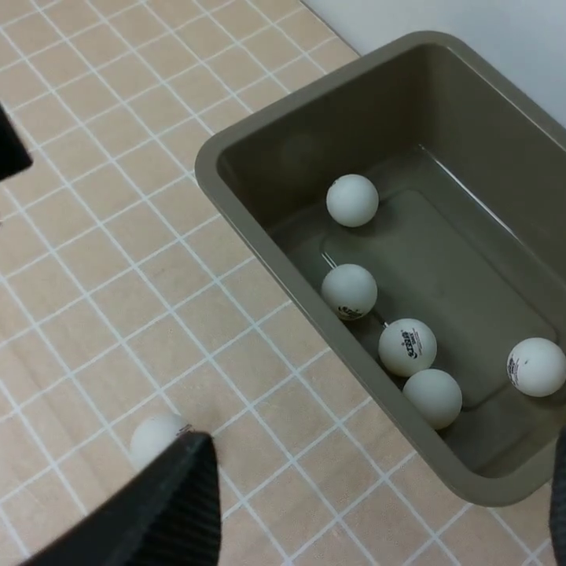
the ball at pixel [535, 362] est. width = 0.040 m
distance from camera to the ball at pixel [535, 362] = 0.469 m
